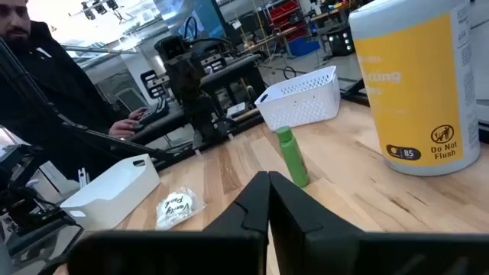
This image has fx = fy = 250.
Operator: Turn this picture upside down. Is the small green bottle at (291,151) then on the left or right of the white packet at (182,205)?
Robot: left
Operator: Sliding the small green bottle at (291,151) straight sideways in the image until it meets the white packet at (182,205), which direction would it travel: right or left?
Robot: left
